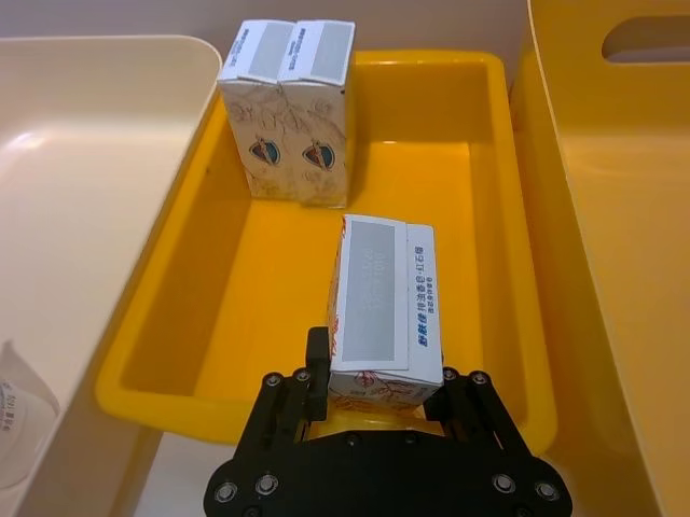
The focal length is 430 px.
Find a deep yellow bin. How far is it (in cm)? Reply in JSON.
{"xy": [223, 301], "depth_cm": 26.4}
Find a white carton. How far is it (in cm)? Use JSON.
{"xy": [384, 329], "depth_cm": 14.2}
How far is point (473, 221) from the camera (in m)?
0.281
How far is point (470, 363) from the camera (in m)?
0.232
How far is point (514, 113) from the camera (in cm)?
24.6
